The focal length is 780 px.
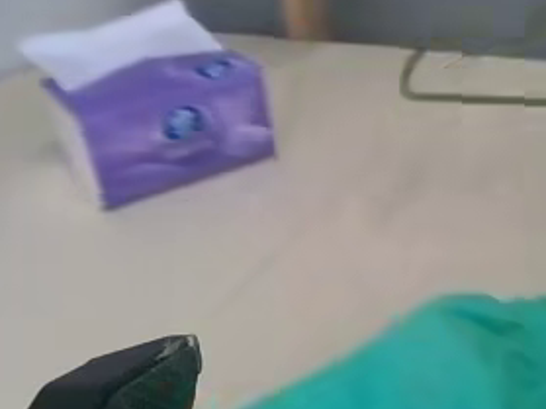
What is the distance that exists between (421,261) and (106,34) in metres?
0.273

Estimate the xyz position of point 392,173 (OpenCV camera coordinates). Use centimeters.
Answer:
(7.5, -1.9, 48.6)

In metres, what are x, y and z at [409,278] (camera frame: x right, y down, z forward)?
(0.068, 0.037, 0.380)

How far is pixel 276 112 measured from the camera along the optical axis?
0.599 metres

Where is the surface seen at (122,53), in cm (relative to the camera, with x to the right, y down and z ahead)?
(-9.3, -9.5, 52.9)

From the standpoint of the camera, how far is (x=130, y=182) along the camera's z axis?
0.486 metres

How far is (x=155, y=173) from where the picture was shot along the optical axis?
49.0cm

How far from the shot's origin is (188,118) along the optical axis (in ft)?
1.608

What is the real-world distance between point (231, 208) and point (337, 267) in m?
0.097

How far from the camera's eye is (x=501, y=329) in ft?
0.939

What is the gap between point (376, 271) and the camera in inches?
15.35

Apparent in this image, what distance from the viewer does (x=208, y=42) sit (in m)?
0.547

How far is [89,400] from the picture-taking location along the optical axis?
0.259 feet

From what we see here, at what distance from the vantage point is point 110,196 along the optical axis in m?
0.485
